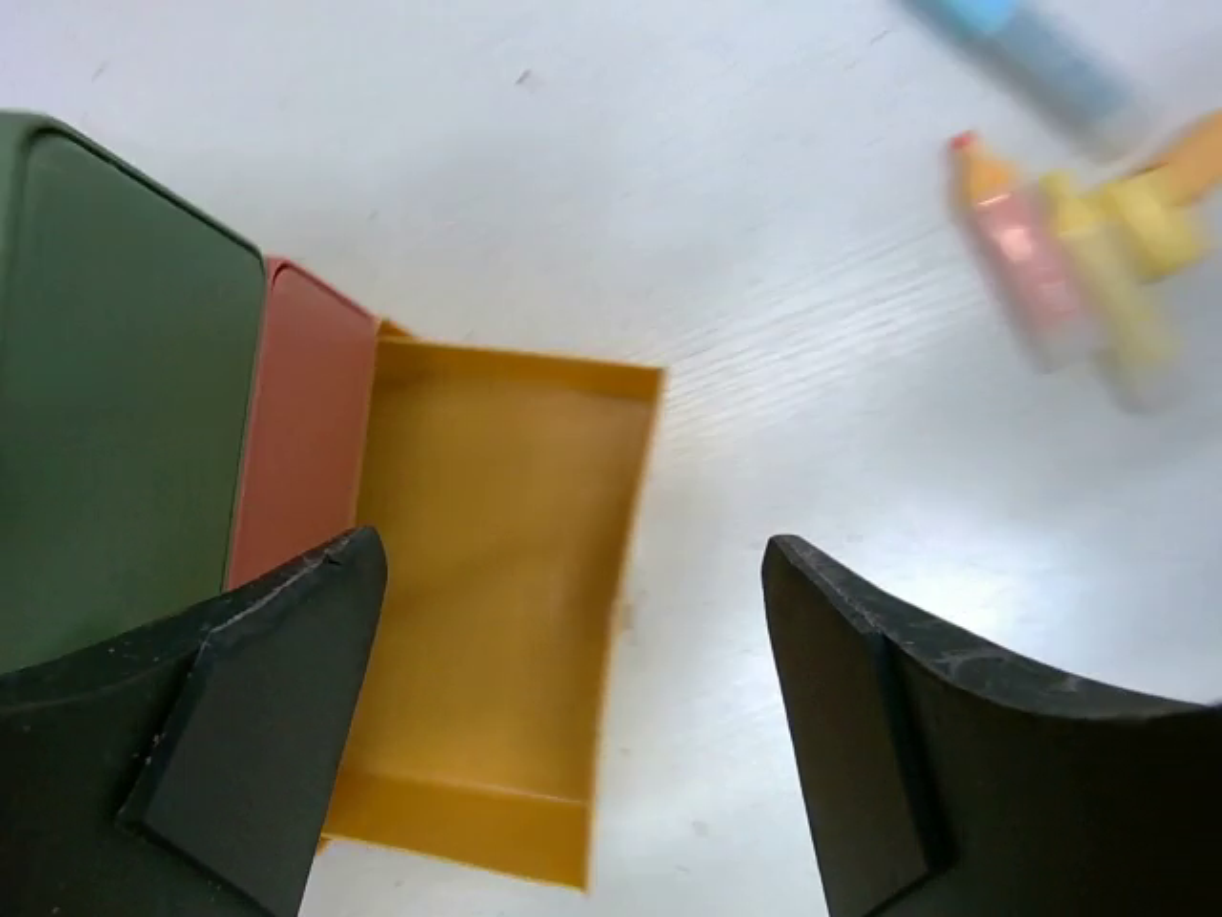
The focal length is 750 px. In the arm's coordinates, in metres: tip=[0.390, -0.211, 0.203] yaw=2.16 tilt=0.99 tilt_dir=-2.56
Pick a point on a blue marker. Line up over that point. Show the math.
Blue marker: pixel (1093, 100)
Going straight down, the gripper lands at: (587, 548)
Error right in the picture ≈ 0.217 m
Error up in the picture ≈ 0.189 m
Picture right, in the arm's axes = (cos(yaw), sin(yaw)) = (cos(2.16), sin(2.16)) = (-0.556, 0.831)
Picture up, in the arm's axes = (-sin(yaw), cos(yaw)) = (-0.831, -0.556)
Move = error right * picture right + error up * picture up = 0.217 * (-0.556, 0.831) + 0.189 * (-0.831, -0.556) = (-0.278, 0.075) m
Target = tip + move = (0.390, -0.211) + (-0.278, 0.075) = (0.112, -0.136) m
Length of the move = sqrt((-0.278)^2 + 0.075^2) = 0.288 m
Already lined up (within 0.02 m)? 0.288 >= 0.02, so no
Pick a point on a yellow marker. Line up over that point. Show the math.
Yellow marker: pixel (1142, 342)
Going straight down, the gripper lands at: (587, 548)
Error right in the picture ≈ 0.235 m
Error up in the picture ≈ 0.086 m
Picture right, in the arm's axes = (cos(yaw), sin(yaw)) = (cos(2.16), sin(2.16)) = (-0.556, 0.831)
Picture up, in the arm's axes = (-sin(yaw), cos(yaw)) = (-0.831, -0.556)
Move = error right * picture right + error up * picture up = 0.235 * (-0.556, 0.831) + 0.086 * (-0.831, -0.556) = (-0.202, 0.147) m
Target = tip + move = (0.390, -0.211) + (-0.202, 0.147) = (0.188, -0.064) m
Length of the move = sqrt((-0.202)^2 + 0.147^2) = 0.250 m
Already lined up (within 0.02 m)? 0.250 >= 0.02, so no
